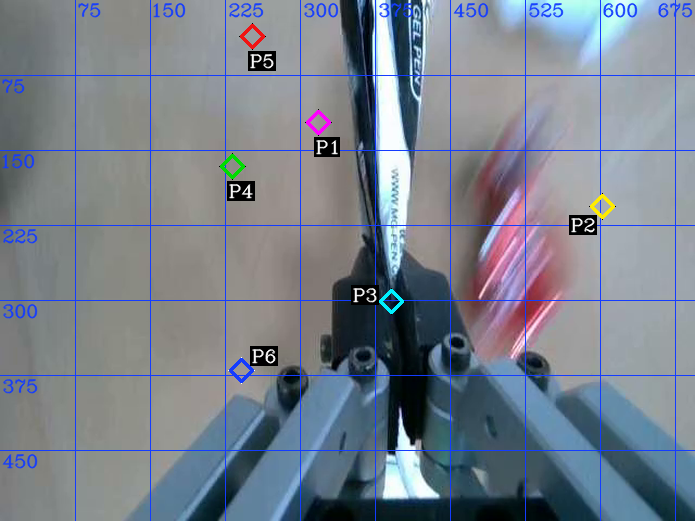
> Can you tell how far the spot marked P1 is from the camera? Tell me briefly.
Approximately 11.9in.
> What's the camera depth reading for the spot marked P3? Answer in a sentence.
It's 4.6in away.
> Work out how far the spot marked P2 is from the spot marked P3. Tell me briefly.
Straight line: 8.9in.
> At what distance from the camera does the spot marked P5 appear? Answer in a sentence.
That's 13.1in.
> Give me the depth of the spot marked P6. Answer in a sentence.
I'd say 10.1in.
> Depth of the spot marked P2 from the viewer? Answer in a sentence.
It's about 10.1in away.
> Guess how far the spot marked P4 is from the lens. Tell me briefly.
Maybe 11.8in.
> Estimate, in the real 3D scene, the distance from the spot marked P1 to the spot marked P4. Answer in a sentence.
I get 3.1in.
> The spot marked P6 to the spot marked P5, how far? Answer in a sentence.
I'd say 9.2in.
